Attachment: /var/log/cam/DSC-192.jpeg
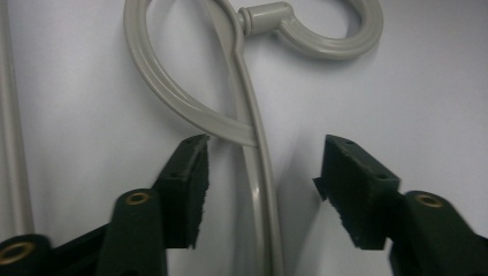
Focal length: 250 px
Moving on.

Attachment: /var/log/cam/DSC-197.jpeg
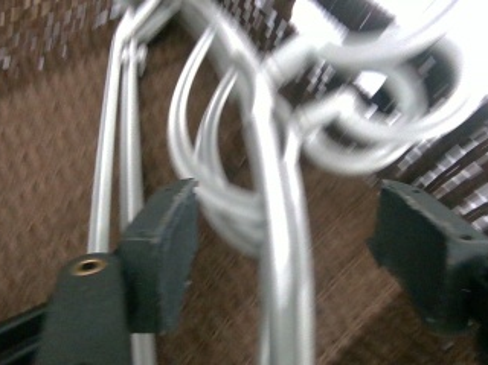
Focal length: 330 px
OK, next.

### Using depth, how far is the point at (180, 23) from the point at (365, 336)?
They're about 0.29m apart.

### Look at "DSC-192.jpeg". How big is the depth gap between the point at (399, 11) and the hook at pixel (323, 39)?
About 0.02m.

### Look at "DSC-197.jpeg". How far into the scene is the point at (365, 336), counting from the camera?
0.21m, roughly.

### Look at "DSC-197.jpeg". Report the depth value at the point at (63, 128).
Depth: 0.26m.

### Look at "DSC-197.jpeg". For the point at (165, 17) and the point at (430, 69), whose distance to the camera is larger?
the point at (165, 17)

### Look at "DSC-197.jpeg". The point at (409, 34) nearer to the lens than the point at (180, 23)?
Yes.

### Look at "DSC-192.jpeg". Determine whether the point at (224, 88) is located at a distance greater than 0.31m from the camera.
No.

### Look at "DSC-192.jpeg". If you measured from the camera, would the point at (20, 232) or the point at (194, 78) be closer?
The point at (20, 232) is the nearer one.

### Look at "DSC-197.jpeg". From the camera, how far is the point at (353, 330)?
About 0.21m.

